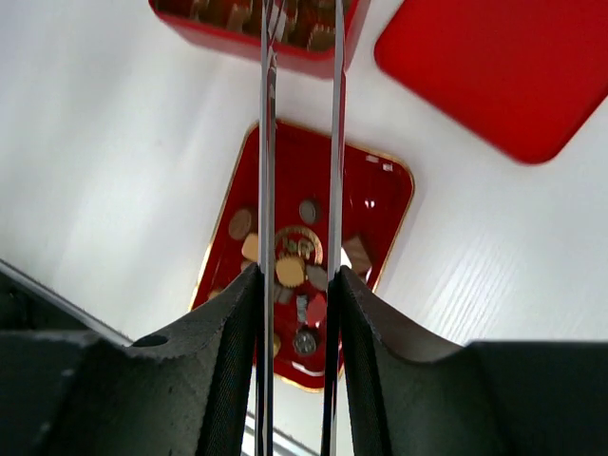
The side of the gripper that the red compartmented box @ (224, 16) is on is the left.
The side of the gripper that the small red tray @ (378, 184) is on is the right.
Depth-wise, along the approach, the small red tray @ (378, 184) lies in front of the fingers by 0.173 meters.
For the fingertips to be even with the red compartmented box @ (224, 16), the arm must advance 0.307 meters.
